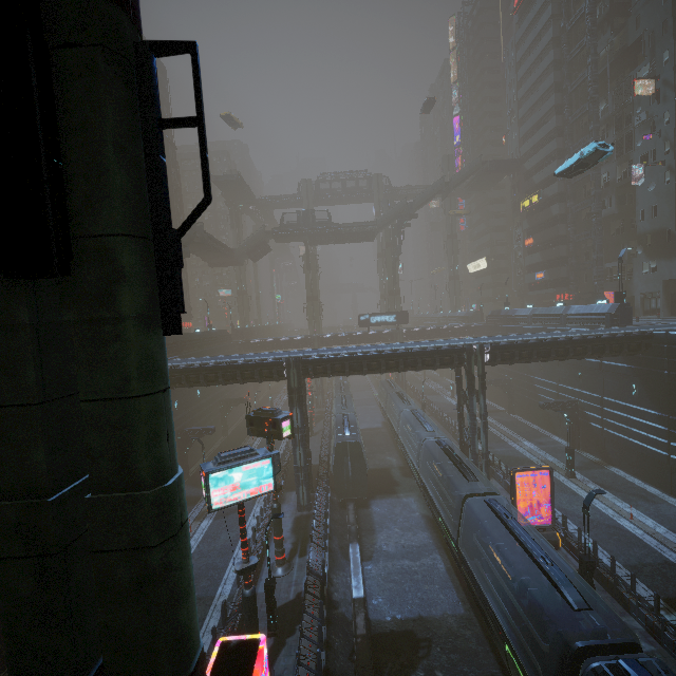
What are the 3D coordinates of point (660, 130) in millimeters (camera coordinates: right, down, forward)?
(34100, -21934, 35719)

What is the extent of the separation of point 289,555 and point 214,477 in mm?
12361

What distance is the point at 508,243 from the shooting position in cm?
7350

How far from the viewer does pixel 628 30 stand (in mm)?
38531

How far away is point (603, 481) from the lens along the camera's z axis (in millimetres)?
27141

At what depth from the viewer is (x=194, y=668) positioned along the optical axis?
4.31 metres

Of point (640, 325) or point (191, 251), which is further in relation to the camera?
point (191, 251)

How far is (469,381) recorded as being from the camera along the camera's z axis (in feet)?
83.1

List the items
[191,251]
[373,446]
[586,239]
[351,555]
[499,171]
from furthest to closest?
[499,171]
[191,251]
[586,239]
[373,446]
[351,555]

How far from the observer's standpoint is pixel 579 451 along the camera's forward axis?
3278 centimetres

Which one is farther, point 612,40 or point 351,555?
point 612,40

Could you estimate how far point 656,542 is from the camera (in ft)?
65.6

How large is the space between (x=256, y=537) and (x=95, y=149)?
25148 mm

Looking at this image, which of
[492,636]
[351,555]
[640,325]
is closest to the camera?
[492,636]

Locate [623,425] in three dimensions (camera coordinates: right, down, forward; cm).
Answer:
(2368, 722, 2802)

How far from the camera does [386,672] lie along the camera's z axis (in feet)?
48.7

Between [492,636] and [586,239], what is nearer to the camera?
[492,636]

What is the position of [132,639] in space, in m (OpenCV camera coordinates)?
(-2.43, 3.57, 4.00)

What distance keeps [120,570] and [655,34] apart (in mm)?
59151

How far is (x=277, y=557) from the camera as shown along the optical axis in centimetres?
1978

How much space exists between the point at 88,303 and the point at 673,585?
2683 centimetres

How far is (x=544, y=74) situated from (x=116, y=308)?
2676 inches

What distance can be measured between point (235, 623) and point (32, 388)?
17.5 meters
